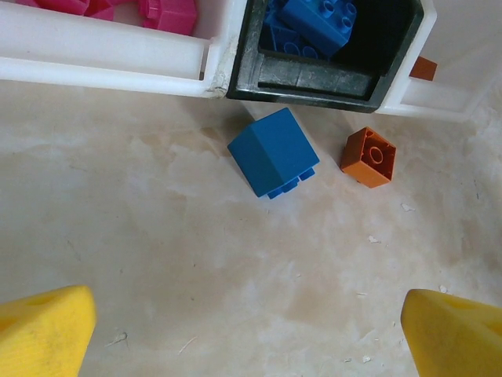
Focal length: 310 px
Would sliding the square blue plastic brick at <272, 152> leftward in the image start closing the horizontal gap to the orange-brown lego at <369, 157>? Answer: No.
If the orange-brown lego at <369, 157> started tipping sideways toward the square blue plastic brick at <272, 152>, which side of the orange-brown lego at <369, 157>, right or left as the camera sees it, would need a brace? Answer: Left.
